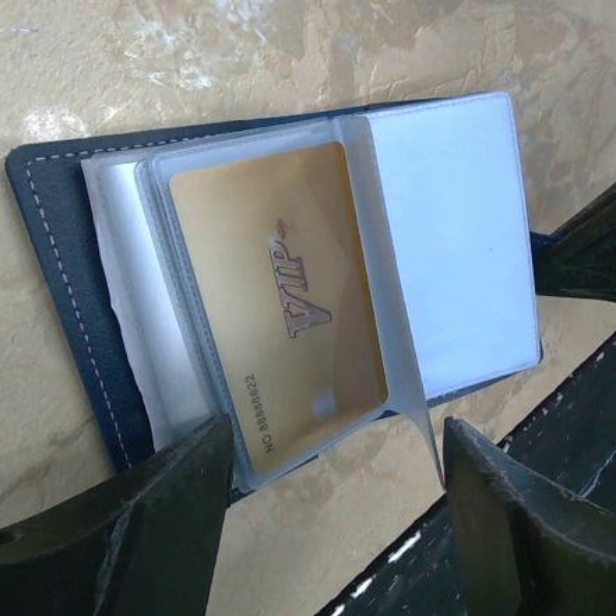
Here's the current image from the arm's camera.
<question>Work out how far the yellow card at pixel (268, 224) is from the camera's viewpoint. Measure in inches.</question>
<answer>around 5.7 in</answer>
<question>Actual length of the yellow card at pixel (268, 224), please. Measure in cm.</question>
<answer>around 8.1 cm</answer>
